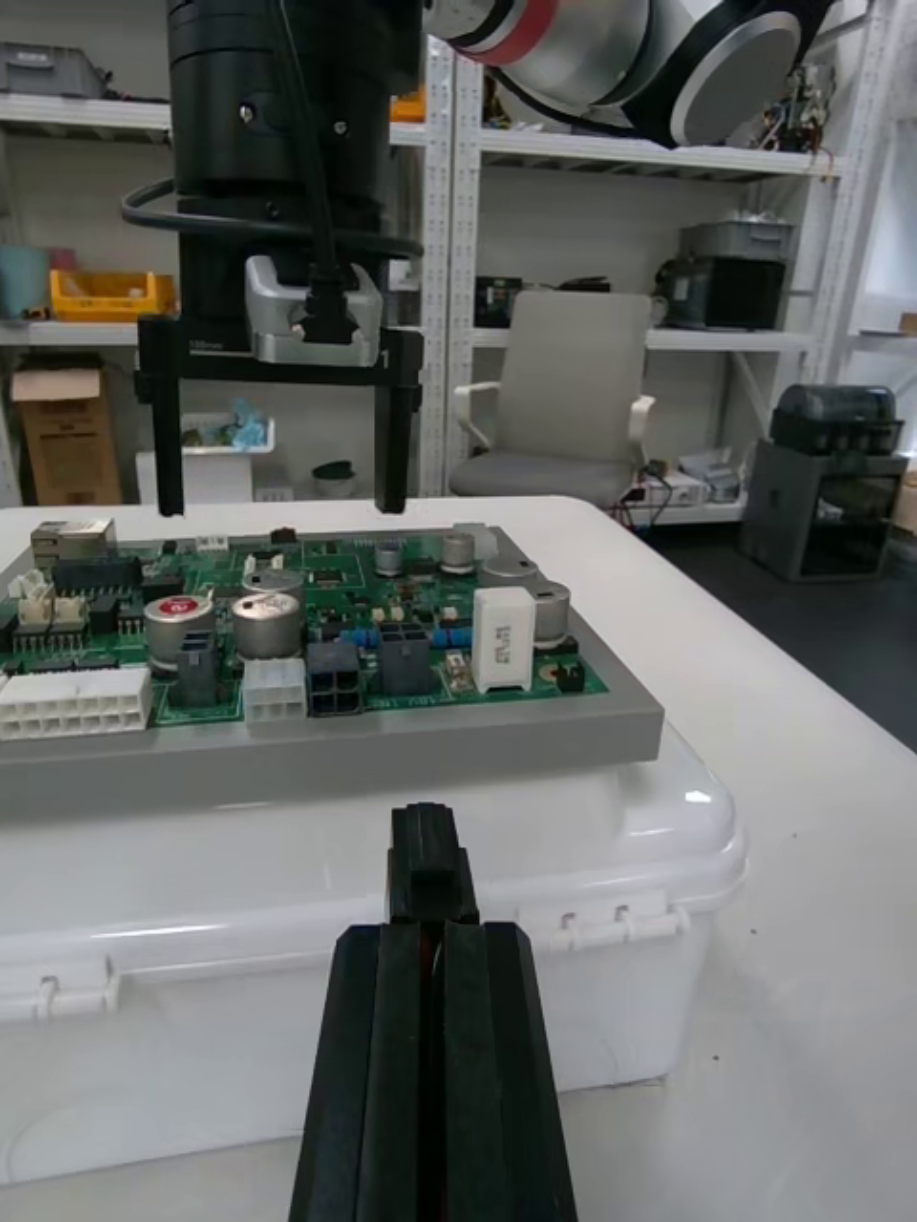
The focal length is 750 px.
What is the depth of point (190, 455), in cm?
251.3
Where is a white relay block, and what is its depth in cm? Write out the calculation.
Pixel: (505, 625)
Edges: (503, 587), (503, 686)
Size in pixels = 686 - 587 = 99 px
Physical size ~ 2.5 cm
Depth = focal length * physical size / size in pixels = 750 * 2.5 / 99 = 18.9 cm
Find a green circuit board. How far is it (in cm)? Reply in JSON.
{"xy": [342, 587], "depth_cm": 25.6}
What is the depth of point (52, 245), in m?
2.54
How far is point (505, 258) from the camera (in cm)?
284.8
